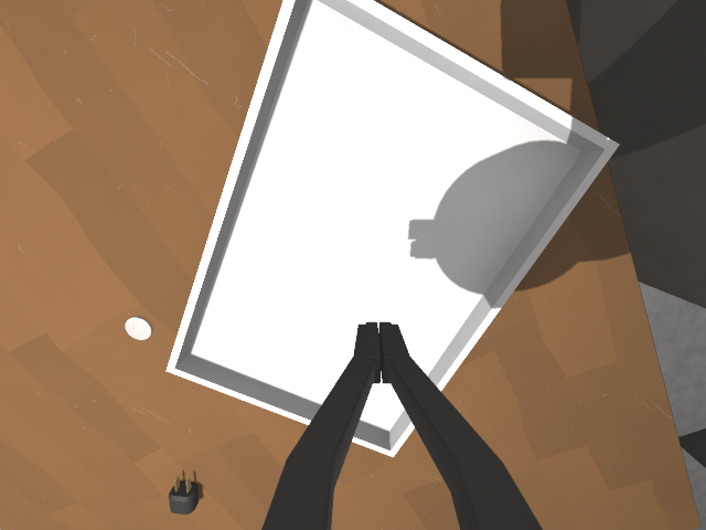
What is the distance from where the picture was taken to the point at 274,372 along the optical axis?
0.274 m

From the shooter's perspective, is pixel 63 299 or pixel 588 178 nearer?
pixel 588 178

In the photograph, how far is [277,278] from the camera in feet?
0.796

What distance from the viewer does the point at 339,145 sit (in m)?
0.208

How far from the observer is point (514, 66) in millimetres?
193

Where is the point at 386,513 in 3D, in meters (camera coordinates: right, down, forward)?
(0.040, 0.296, 0.338)

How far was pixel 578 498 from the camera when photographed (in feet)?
1.058

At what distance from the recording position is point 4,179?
22.5 cm

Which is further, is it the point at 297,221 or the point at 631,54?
the point at 631,54

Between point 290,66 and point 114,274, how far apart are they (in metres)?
0.226

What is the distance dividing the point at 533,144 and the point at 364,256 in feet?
0.484

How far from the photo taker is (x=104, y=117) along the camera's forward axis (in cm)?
20.9

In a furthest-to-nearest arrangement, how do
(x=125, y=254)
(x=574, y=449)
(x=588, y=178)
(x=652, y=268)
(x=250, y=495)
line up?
(x=652, y=268)
(x=250, y=495)
(x=574, y=449)
(x=125, y=254)
(x=588, y=178)

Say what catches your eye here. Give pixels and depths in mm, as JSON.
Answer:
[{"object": "coin", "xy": [138, 328], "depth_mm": 263}, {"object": "charger", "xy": [183, 497], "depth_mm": 312}, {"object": "tray", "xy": [373, 211], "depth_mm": 223}]

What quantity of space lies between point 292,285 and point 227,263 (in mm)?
57

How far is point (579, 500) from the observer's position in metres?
0.324

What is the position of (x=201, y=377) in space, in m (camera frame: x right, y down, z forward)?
(-0.136, 0.100, 0.254)

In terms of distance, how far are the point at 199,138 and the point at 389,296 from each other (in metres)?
0.193
